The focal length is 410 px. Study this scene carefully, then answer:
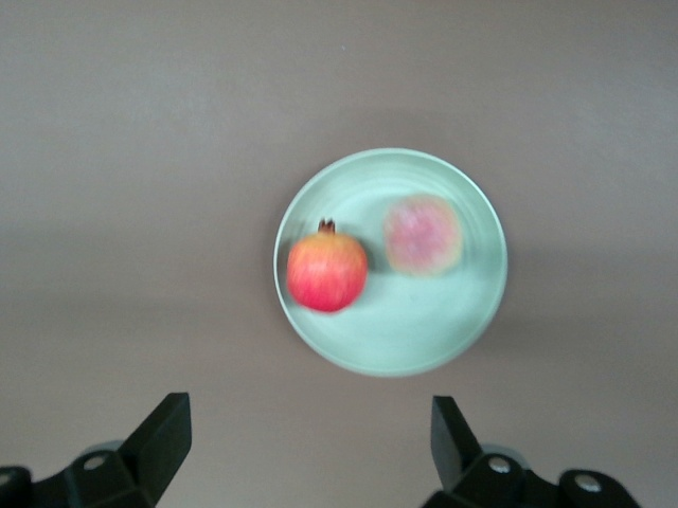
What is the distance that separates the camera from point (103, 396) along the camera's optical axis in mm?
473

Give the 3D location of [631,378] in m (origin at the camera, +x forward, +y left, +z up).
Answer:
(0.436, -0.312, -0.132)

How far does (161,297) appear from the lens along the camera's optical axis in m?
0.446

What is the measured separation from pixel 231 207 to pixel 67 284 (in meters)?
0.206

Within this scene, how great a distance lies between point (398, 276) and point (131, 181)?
0.294m

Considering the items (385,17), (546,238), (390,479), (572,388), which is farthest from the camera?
(390,479)

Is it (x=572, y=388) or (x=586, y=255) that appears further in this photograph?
(x=572, y=388)

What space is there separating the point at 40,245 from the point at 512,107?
0.510m

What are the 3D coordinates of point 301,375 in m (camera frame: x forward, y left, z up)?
(0.456, 0.045, -0.133)

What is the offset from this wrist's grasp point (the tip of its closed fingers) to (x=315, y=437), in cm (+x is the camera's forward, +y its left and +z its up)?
(30.6, 2.0, -15.0)

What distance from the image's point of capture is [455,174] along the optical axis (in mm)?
382

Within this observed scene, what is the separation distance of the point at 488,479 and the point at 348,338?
337 millimetres

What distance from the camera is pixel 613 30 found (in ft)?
1.230

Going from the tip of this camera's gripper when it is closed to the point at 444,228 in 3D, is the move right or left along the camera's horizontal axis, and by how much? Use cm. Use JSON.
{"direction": "right", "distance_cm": 9.9}

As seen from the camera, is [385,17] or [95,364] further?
[95,364]

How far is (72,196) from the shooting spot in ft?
1.407

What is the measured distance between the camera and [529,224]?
16.23 inches

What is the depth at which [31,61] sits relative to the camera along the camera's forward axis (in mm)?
405

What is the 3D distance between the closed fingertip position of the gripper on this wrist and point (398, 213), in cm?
22.6

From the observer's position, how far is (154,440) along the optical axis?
12.1 centimetres

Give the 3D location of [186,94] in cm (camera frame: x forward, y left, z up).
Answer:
(40.4, 15.4, 16.0)

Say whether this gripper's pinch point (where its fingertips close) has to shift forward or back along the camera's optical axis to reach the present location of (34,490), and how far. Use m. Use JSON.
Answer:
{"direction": "back", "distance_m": 0.061}

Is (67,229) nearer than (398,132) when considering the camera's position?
No

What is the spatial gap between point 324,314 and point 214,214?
156 mm

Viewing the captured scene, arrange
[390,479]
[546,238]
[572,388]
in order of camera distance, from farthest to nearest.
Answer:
[390,479], [572,388], [546,238]

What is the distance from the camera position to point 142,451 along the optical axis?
0.373 feet

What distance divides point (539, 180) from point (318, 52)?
9.84 inches
